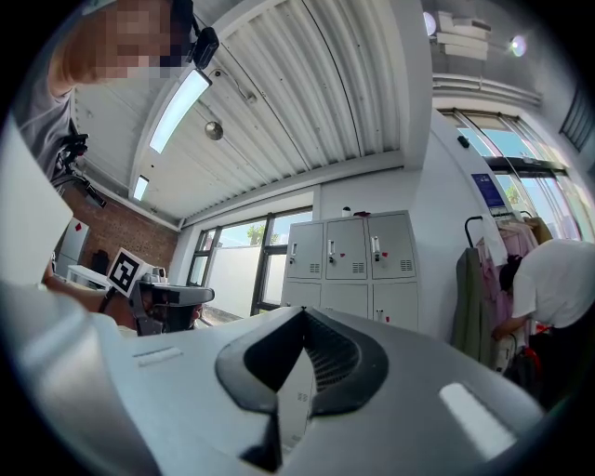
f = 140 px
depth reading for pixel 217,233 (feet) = 11
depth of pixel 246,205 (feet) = 9
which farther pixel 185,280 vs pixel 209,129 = pixel 185,280
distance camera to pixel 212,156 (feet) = 6
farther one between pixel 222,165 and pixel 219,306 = pixel 219,306
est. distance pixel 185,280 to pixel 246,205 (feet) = 11
